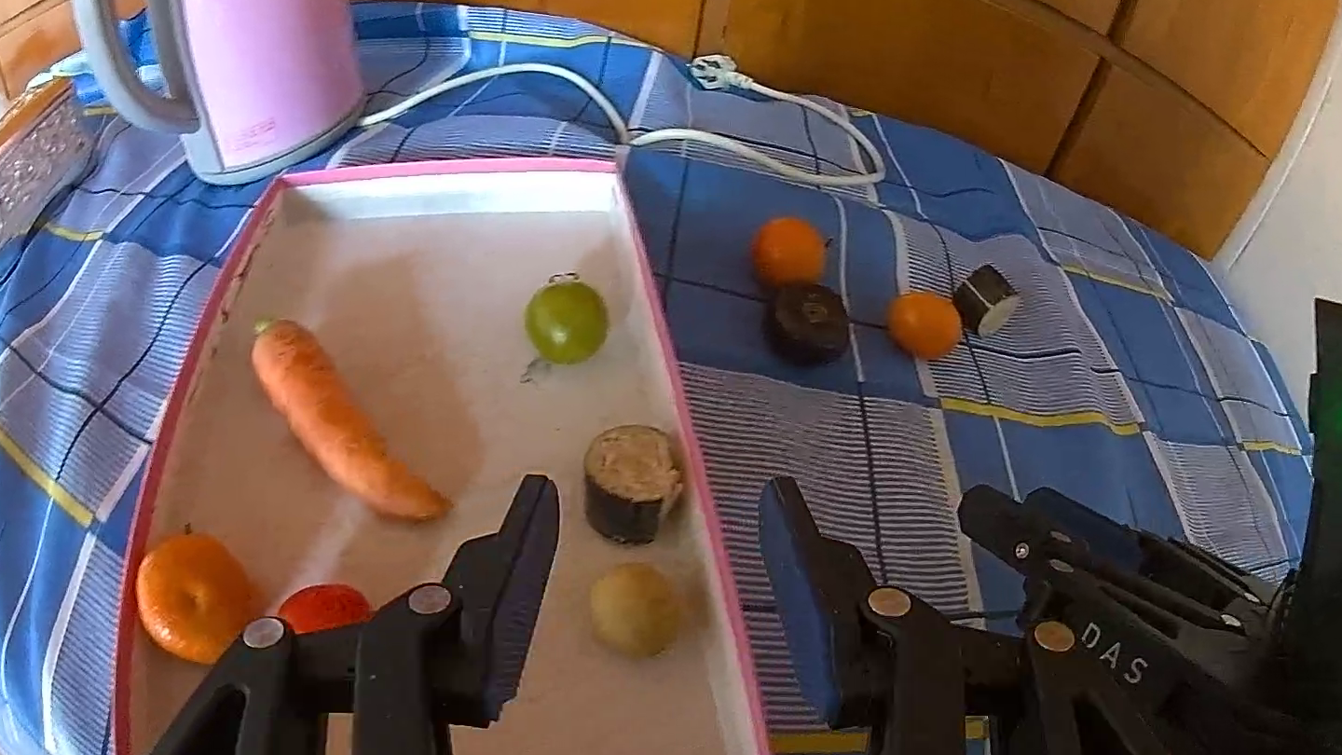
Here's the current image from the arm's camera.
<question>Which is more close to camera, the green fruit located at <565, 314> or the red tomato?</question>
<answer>The red tomato is closest.</answer>
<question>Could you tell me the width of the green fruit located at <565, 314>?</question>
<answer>Maybe 31 millimeters.</answer>
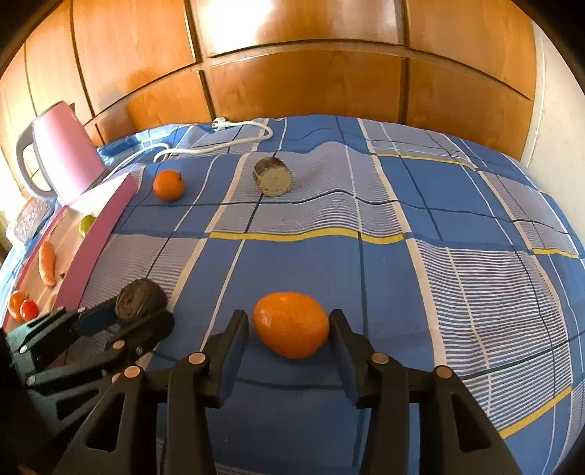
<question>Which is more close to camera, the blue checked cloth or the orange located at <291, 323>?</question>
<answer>The orange is closest.</answer>
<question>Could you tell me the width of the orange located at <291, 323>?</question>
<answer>Maybe 36 millimeters.</answer>
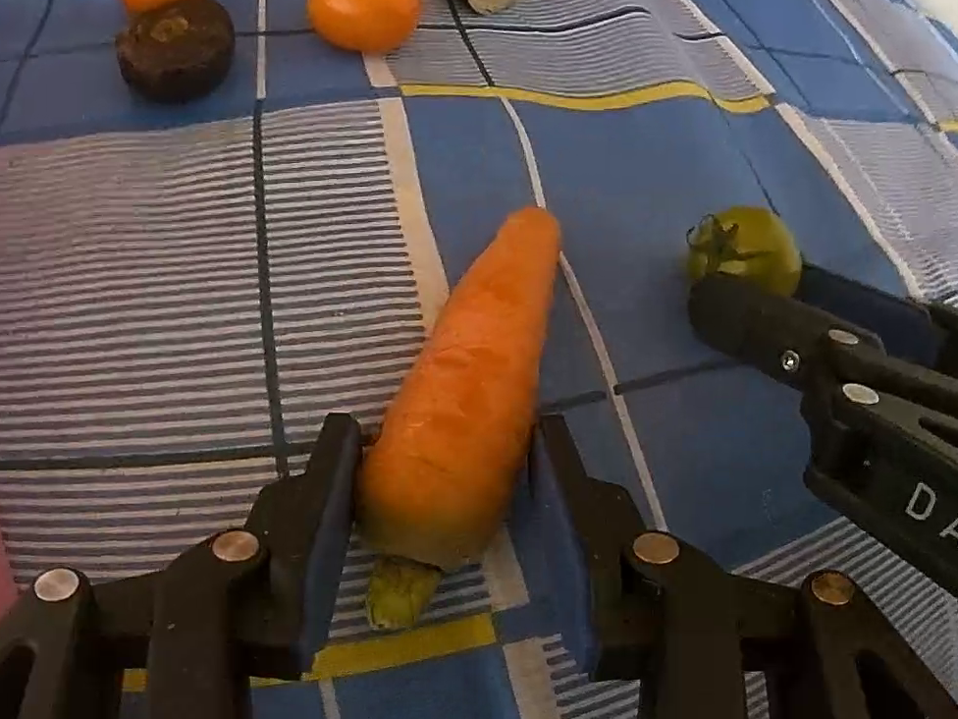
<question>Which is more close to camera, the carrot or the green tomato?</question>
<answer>The carrot is closest.</answer>
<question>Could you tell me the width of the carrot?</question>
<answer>Maybe 27 millimeters.</answer>
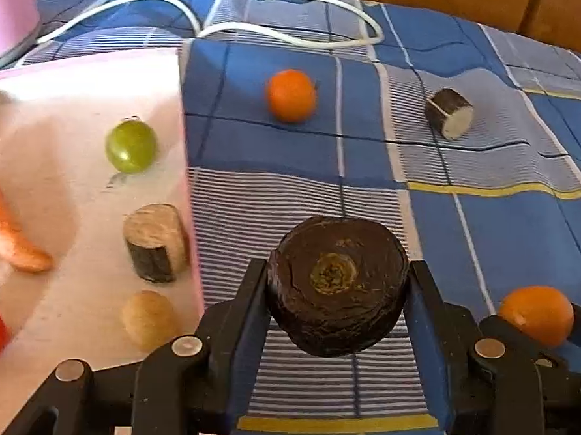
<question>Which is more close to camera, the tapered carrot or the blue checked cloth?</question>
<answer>The tapered carrot is closest.</answer>
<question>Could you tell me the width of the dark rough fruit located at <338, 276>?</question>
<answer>Maybe 37 millimeters.</answer>
